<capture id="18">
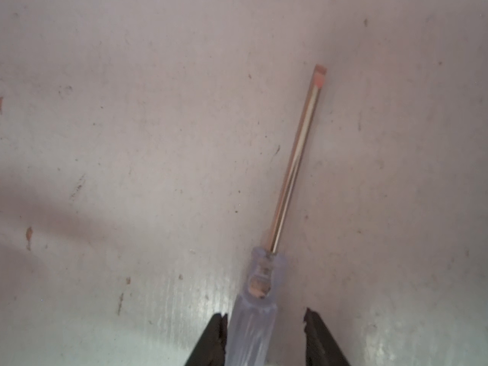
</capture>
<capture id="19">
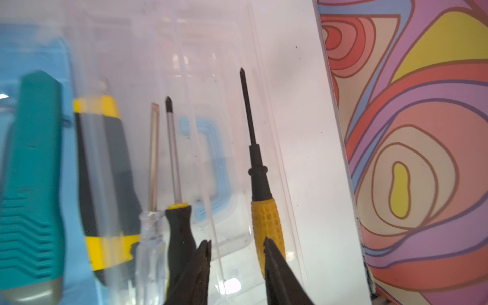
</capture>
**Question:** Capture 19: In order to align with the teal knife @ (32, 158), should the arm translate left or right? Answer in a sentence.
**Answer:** Pretty sure it's left.

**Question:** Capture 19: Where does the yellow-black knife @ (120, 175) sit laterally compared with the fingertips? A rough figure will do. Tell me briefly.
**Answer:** 4 inches to the left, roughly.

